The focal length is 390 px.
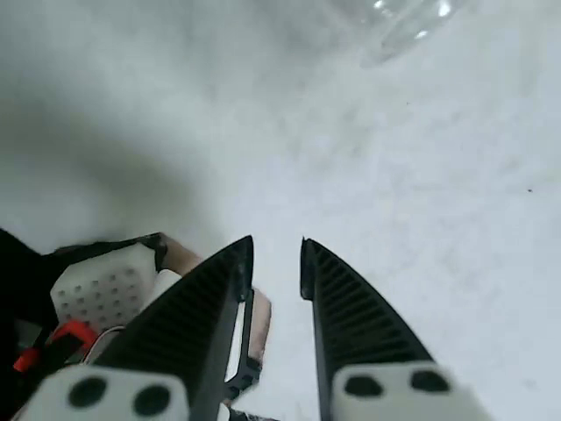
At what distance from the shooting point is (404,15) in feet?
0.504

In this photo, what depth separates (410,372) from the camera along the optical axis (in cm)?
8.0

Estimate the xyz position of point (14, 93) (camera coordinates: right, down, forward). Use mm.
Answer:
(-128, -55, 184)

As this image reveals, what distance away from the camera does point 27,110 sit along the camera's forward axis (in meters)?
0.187

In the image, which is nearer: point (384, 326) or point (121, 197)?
point (384, 326)

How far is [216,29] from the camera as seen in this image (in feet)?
0.549

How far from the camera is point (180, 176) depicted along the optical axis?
20.0 cm

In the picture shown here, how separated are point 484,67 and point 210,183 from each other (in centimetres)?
13.3

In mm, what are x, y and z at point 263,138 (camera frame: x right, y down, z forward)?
(-13, -35, 188)

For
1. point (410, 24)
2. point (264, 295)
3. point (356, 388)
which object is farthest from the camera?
point (264, 295)

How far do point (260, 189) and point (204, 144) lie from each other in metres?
0.035

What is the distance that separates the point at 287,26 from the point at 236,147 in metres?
0.059

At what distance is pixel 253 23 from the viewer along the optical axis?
0.539 feet

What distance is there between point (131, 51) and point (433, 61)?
0.422 ft

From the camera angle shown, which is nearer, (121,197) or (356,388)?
(356,388)

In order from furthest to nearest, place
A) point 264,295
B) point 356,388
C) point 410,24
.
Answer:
point 264,295 → point 410,24 → point 356,388

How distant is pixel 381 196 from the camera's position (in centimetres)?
19.2

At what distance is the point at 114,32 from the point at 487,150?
0.170 metres

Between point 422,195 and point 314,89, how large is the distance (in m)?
0.070

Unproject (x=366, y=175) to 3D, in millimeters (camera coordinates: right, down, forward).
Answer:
(37, -17, 188)

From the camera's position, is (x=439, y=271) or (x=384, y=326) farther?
(x=439, y=271)

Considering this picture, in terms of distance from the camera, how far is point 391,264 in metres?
0.204

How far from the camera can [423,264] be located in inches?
7.91
